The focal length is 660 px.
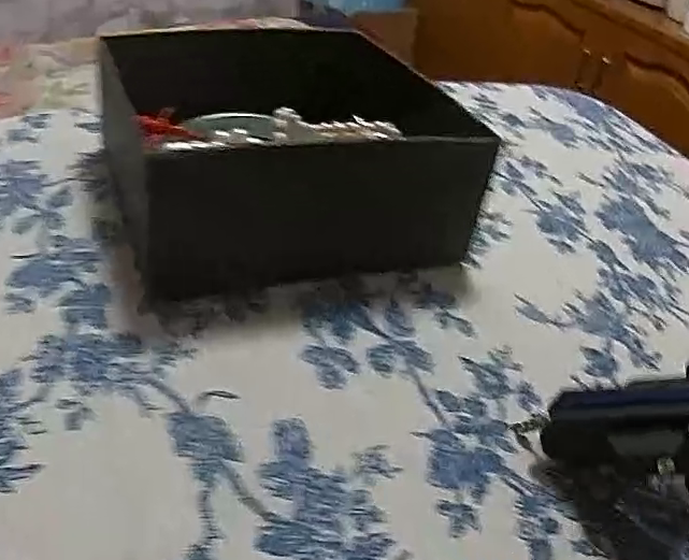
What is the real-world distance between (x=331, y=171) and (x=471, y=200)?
0.061m

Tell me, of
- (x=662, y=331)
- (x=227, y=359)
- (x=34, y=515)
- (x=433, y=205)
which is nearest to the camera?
(x=34, y=515)

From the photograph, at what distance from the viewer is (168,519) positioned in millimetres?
153

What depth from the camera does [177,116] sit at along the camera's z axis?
30.0 cm

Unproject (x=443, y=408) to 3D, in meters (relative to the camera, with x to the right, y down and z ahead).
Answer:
(0.031, 0.039, 0.202)

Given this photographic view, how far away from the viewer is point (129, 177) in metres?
0.221

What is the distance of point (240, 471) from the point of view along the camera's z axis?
6.67 inches

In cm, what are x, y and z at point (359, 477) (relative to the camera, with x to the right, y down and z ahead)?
(0.5, 5.4, 17.5)

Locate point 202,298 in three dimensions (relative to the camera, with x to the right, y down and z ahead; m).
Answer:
(-0.048, 0.006, 0.224)

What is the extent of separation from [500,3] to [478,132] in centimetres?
164.8

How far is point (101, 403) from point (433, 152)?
0.445 feet

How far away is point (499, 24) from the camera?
66.85 inches

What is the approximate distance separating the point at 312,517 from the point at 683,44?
1.463 metres

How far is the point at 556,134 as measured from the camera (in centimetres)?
42.1

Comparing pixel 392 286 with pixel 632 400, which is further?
pixel 392 286

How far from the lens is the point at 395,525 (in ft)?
0.540

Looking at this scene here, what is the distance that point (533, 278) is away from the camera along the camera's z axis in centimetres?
27.2

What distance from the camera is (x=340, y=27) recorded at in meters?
1.505

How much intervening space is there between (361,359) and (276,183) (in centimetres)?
6.2

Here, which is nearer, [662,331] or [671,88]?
[662,331]

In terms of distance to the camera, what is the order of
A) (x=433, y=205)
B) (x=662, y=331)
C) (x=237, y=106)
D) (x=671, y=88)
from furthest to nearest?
(x=671, y=88), (x=237, y=106), (x=662, y=331), (x=433, y=205)

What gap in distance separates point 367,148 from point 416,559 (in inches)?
4.94

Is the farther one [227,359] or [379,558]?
[227,359]
